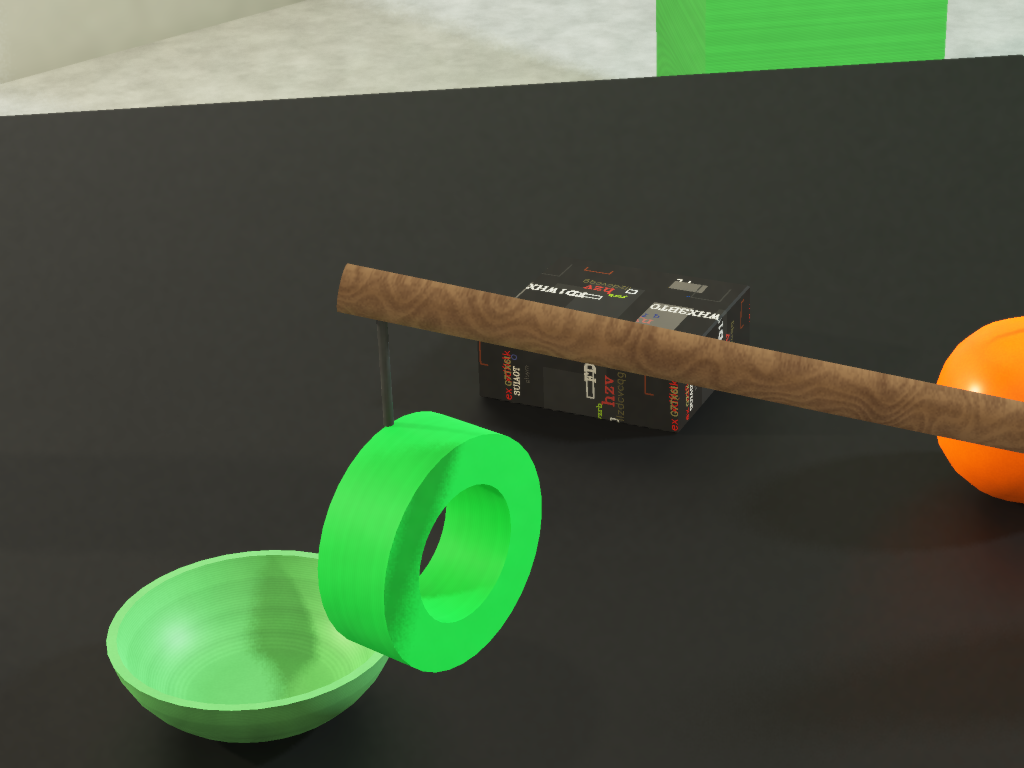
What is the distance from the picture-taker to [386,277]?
45.6 cm

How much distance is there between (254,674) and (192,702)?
0.054m

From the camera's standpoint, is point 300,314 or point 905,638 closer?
point 905,638

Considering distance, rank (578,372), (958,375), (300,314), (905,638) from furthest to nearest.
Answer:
1. (300,314)
2. (578,372)
3. (958,375)
4. (905,638)

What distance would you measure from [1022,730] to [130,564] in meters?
0.300

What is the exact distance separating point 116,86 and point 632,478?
2561mm

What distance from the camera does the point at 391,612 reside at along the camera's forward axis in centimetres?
45.9

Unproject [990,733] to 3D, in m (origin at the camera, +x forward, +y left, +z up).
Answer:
(0.631, -0.140, -0.102)

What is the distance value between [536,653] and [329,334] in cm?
25.5

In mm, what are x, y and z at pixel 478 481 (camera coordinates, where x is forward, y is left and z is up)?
(473, 7, -21)

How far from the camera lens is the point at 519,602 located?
0.703m

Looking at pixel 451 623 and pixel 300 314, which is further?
pixel 300 314

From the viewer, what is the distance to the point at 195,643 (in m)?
0.673

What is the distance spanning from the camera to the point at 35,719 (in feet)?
2.145

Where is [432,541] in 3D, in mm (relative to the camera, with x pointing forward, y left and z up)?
(740, 27, -54)

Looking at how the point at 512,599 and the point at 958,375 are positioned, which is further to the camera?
the point at 958,375

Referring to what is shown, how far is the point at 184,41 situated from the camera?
339.8 cm

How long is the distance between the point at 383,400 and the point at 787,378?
3.47 inches

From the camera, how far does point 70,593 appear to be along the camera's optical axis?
71.8cm

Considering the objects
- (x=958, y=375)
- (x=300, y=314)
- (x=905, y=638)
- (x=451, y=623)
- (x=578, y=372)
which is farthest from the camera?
(x=300, y=314)

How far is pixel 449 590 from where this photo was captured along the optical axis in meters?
0.491

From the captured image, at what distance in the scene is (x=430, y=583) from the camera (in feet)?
1.622

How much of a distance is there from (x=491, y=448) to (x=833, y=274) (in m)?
0.482
